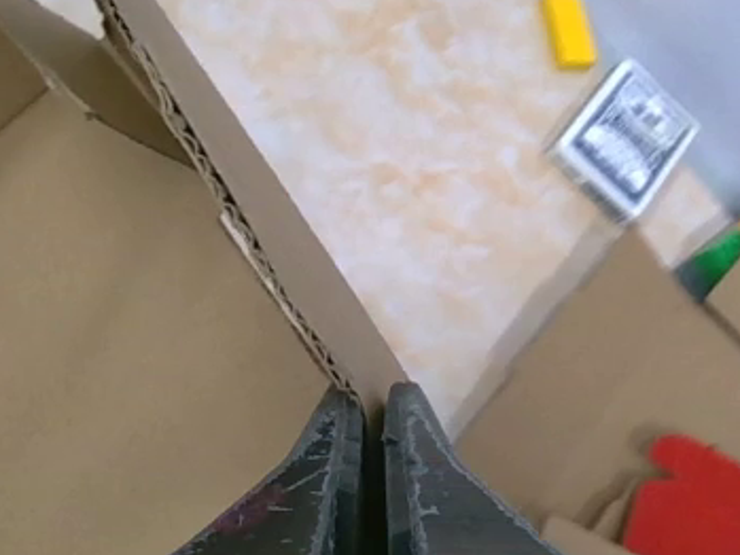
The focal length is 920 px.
Q: Find the real distance, not the image one, between the spot at pixel (649, 486) and the spot at pixel (85, 284). Use a full sentence.
A: As the crow flies, the spot at pixel (649, 486) to the spot at pixel (85, 284) is 334 mm.
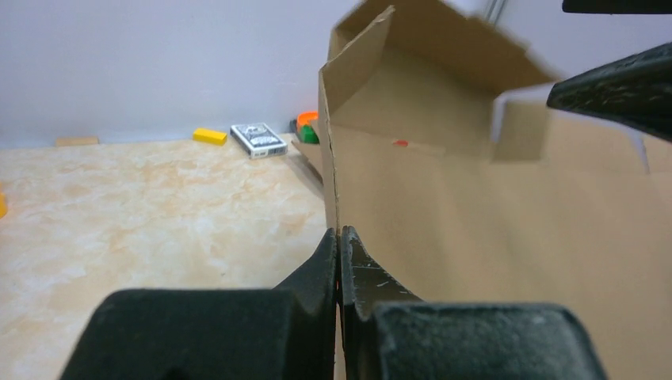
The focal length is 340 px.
Q: Find the real distance, not the image one, between the spot at pixel (490, 16) and the spot at pixel (347, 271). Use a full sentence.
A: As the crow flies, the spot at pixel (490, 16) to the spot at pixel (347, 271) is 881 mm.
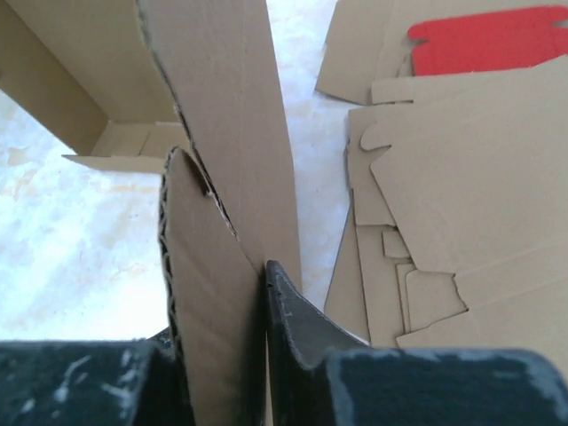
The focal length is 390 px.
Q: Find the real distance, not the image one, between the spot at pixel (408, 338) and the spot at pixel (430, 150). Use a full sentence.
A: As the crow flies, the spot at pixel (408, 338) to the spot at pixel (430, 150) is 174 mm.
